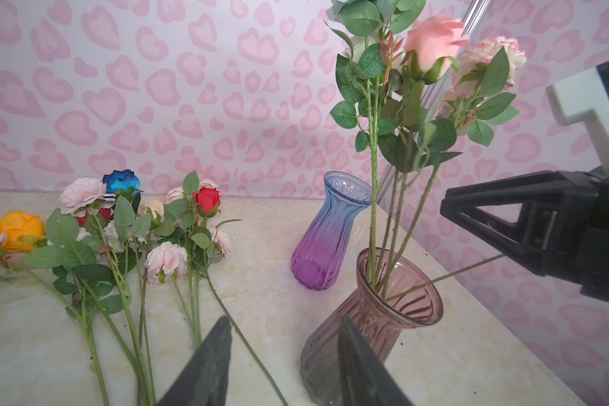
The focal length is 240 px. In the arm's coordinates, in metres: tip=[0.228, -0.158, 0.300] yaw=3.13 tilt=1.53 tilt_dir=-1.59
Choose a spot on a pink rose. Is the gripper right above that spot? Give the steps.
Pink rose: pixel (433, 45)
Spot straight below the gripper: below the picture
Error right in the picture ≈ 0.123 m
Error up in the picture ≈ 0.221 m
Picture right, in the arm's axes = (cos(yaw), sin(yaw)) = (cos(3.13), sin(3.13)) = (-1.000, 0.012)
Picture up, in the arm's axes = (-sin(yaw), cos(yaw)) = (-0.012, -1.000)
Move = error right × picture right + error up × picture up = 0.123 × (-1.000, 0.012) + 0.221 × (-0.012, -1.000) = (-0.126, -0.220) m
Goal = tip + move = (0.228, -0.158) + (-0.126, -0.220) = (0.102, -0.378) m
Length of the move = √((-0.126)² + (-0.220)²) = 0.254 m
Lined up (within 0.02 m)? 0.254 ≥ 0.02, so no
